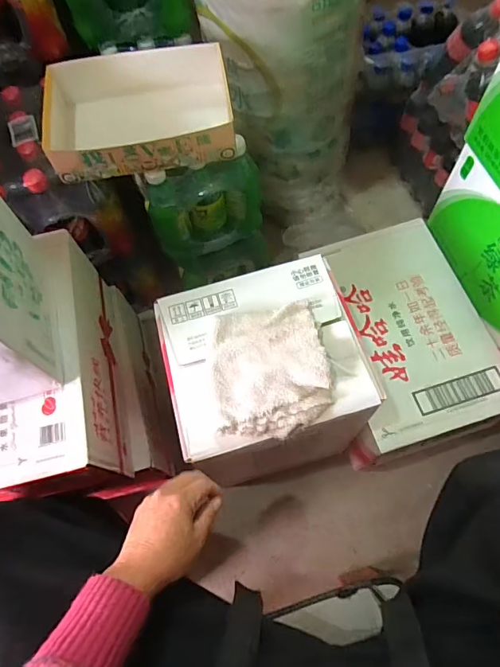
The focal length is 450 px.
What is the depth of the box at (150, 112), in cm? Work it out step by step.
Edge pixels: (41, 129), (230, 100)
Actual size ~ 27.7 cm
Size in the image = sqrt((230 - 41)**2 + (129 - 100)**2) = 191 px
Depth = focal length * actual size / size in the image = 450 * 27.7 / 191 = 65.3 cm
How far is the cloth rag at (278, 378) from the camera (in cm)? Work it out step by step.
Edge pixels: (283, 306), (283, 439)
Actual size ~ 16.5 cm
Size in the image = 439 - 306 = 133 px
Depth = focal length * actual size / size in the image = 450 * 16.5 / 133 = 55.8 cm
